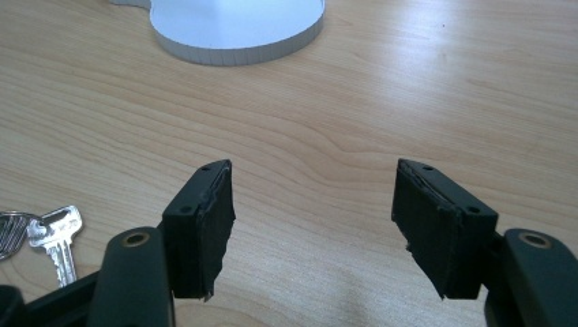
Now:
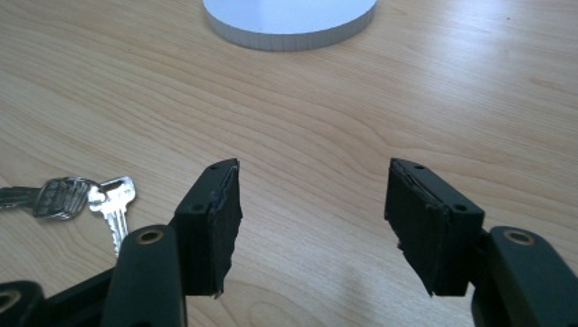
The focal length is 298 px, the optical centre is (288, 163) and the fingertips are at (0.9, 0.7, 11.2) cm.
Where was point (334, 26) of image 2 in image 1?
[284, 38]
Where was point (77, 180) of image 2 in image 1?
[13, 215]
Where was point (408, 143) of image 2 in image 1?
[360, 147]
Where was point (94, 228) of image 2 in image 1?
[35, 265]
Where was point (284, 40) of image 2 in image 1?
[235, 54]
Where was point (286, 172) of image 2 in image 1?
[243, 185]
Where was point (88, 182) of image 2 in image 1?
[27, 216]
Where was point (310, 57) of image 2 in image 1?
[261, 70]
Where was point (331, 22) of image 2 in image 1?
[281, 34]
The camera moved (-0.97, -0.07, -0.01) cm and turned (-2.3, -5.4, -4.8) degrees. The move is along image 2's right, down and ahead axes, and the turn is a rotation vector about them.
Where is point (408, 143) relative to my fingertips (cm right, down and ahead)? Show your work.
Match in image 1: (360, 147)
Lens distortion: small
Corrected for the turn = (360, 147) rotated by (2.3, 5.4, 4.8) degrees = (392, 142)
Disparity in x = 392 - 408 = -16 px
Pixels from centre = 392 - 288 = 104 px
Depth = (focal length * move right - pixels from centre * move ahead) / disparity = (298 * (-0.97) - 104 * (-0.01)) / (-16) = (-289.06 - (-1.04)) / (-16) = -288.02 / (-16) = 18.0 cm
Right of the camera = (x - centre x) * depth / focal length = (408 - 288) * 18.0 / 298 = 7.2 cm
Down from the camera = (y - centre y) * depth / focal length = (143 - 163) * 18.0 / 298 = -1.2 cm
From the fingertips = (right, down, depth) - fingertips = (7.2, -1.2, 18.0) - (0.9, 0.7, 11.2) = (6.3, -1.9, 6.8) cm
Would the fingertips close on that exact spot? no
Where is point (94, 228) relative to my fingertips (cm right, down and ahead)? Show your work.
Match in image 1: (35, 265)
Lens distortion: small
Corrected for the turn = (35, 265) rotated by (2.3, 5.4, 4.8) degrees = (76, 227)
Disparity in x = 76 - 94 = -18 px
Pixels from centre = 76 - 288 = -212 px
Depth = (focal length * move right - pixels from centre * move ahead) / disparity = (298 * (-0.97) - (-212) * (-0.01)) / (-18) = (-289.06 - 2.12) / (-18) = -291.18 / (-18) = 16.2 cm
Right of the camera ~ -10.7 cm
Down from the camera ~ 3.6 cm
From the fingertips = (right, down, depth) - fingertips = (-10.7, 3.6, 16.2) - (0.9, 0.7, 11.2) = (-11.6, 2.9, 5.0) cm
Would the fingertips close on that exact spot? no
